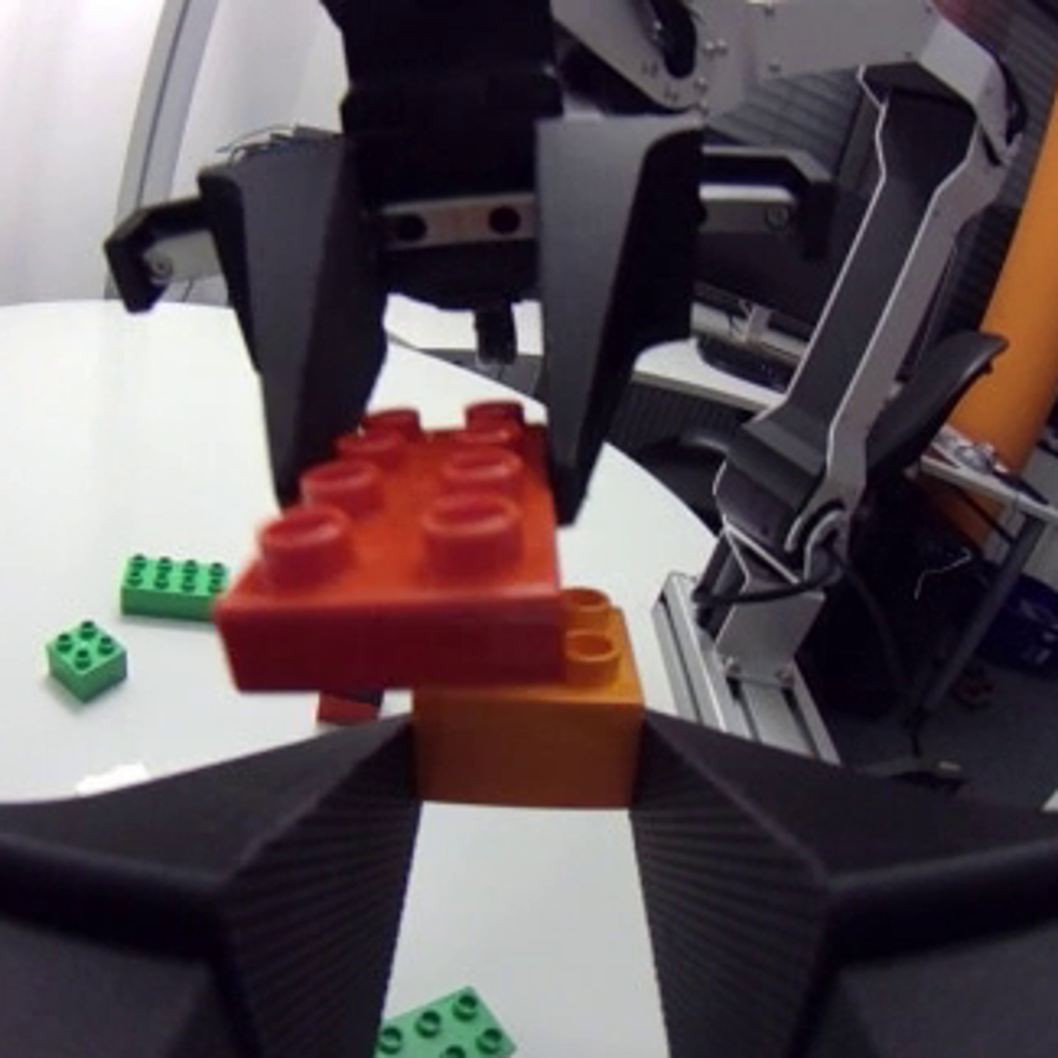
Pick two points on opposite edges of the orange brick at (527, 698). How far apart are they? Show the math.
True size ≈ 3.1 cm
Edge pixels: (415, 698), (642, 698)
Size in the image = 642 − 415 = 227 px
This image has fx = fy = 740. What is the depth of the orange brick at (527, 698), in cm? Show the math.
Depth = focal length × true size / size in the image = 740 × 3.1 / 227 = 10.1 cm
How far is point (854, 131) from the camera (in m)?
2.09
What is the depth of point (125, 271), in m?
0.15
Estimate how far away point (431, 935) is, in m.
0.27
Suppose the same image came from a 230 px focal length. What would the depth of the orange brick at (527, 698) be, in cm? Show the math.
Depth = focal length × true size / size in the image = 230 × 3.1 / 227 = 3.1 cm
